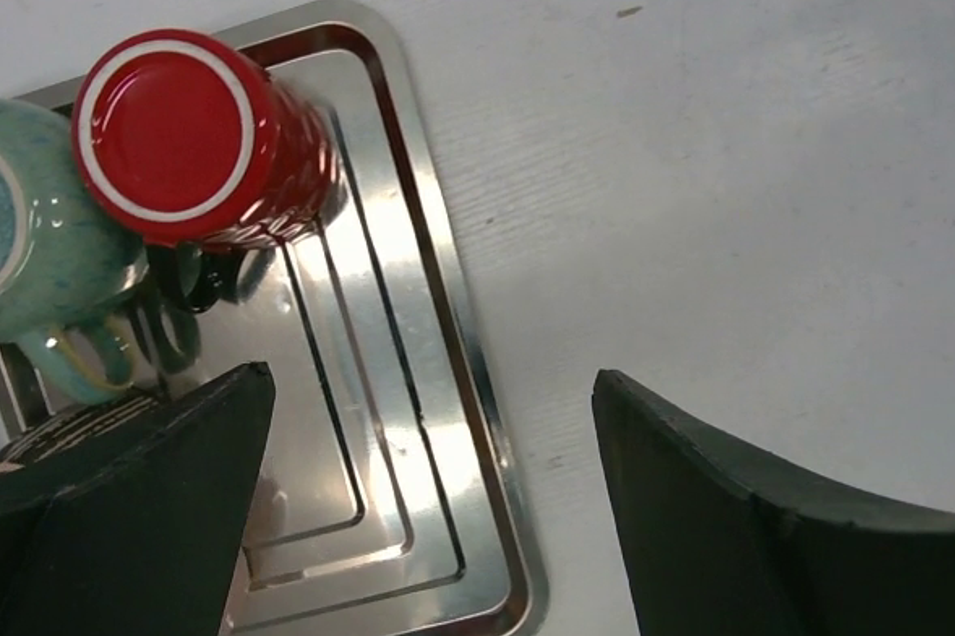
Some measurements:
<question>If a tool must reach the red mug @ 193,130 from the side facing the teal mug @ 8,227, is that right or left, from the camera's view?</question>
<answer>left</answer>
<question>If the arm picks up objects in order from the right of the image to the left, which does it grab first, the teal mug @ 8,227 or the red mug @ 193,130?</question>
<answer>the red mug</answer>
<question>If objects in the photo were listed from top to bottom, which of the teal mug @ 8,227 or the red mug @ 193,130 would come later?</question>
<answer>the teal mug</answer>
